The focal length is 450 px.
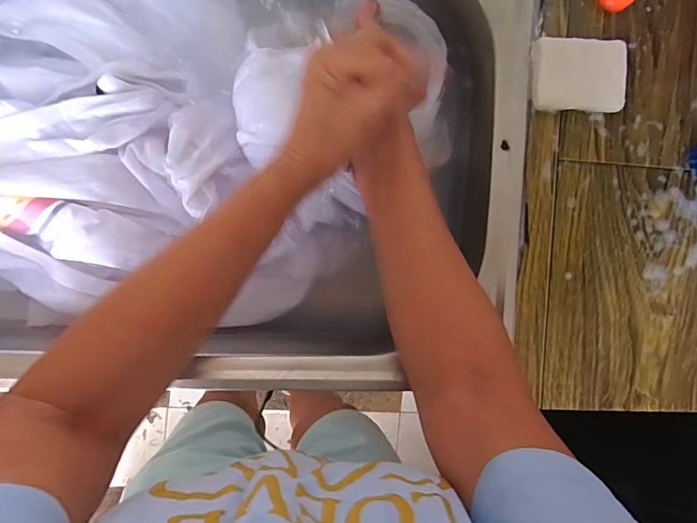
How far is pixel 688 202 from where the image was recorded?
389mm

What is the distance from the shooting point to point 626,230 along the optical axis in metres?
0.387

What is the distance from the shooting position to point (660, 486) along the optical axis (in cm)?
65.1

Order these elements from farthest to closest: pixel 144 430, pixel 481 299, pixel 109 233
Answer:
pixel 144 430
pixel 109 233
pixel 481 299

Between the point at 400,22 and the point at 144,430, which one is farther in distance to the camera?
the point at 144,430

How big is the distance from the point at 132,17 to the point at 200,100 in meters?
0.087

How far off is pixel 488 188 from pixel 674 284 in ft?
0.652

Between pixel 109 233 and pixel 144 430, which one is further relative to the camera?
pixel 144 430

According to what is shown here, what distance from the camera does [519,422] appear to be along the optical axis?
27.6 cm

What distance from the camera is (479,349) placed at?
0.307 meters

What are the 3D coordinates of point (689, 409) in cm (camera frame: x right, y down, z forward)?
(32.1, 13.8, 40.7)

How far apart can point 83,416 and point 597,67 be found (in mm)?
450

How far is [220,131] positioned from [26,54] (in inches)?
6.61

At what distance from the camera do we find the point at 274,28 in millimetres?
398

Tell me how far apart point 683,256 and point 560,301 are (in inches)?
5.01

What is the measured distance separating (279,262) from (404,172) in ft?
0.462

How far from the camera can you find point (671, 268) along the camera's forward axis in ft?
1.289

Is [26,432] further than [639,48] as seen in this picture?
No

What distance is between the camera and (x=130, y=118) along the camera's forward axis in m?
0.382

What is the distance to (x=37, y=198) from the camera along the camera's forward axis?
36.7cm

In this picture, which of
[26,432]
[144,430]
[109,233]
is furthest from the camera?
[144,430]

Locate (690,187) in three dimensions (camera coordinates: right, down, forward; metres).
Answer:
(0.313, -0.068, 0.387)

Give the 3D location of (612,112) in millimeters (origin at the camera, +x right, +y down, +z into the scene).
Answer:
(231, -130, 371)
